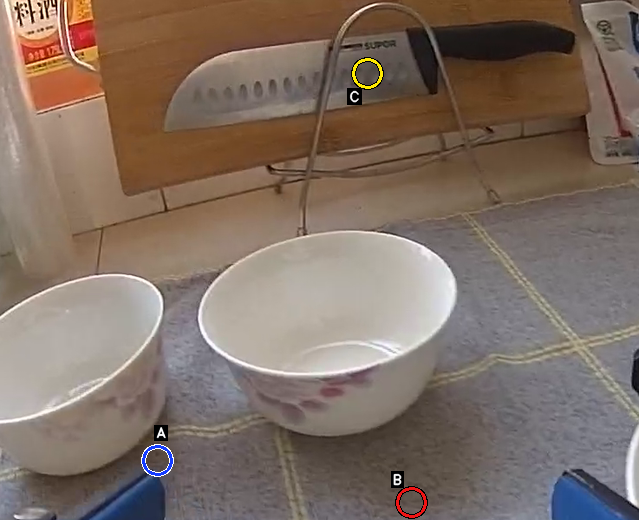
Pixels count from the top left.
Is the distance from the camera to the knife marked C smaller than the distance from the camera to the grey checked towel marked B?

No

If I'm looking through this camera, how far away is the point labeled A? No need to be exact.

The depth is 27 cm.

